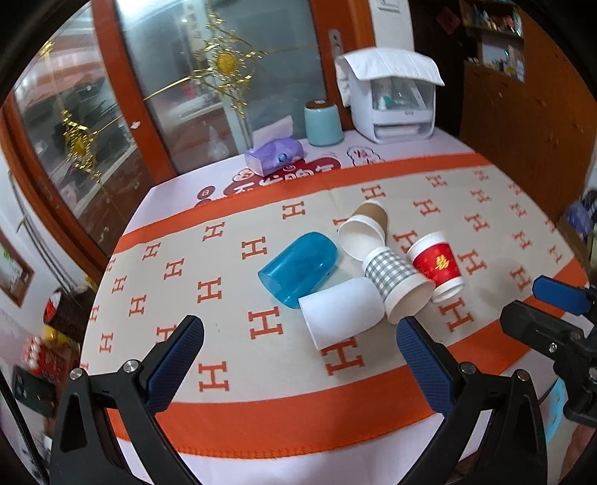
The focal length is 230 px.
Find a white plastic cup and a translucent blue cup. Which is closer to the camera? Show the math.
White plastic cup: pixel (336, 313), depth ≈ 24.2 cm
Translucent blue cup: pixel (305, 263), depth ≈ 29.5 cm
Comparison: 24.2 < 29.5
Closer: white plastic cup
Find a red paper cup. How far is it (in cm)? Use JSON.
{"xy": [430, 254], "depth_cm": 26.0}
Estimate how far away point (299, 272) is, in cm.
28.9
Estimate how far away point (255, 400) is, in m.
0.234
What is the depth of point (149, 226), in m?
0.532
